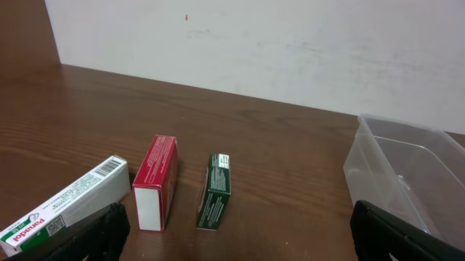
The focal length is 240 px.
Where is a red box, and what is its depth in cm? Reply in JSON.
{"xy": [154, 185], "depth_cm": 22.8}
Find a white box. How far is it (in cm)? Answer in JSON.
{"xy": [100, 188], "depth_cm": 25.0}
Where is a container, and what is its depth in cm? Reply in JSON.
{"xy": [404, 166], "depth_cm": 39.3}
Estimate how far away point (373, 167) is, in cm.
30.0
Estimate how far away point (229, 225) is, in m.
0.283
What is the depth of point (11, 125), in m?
0.390
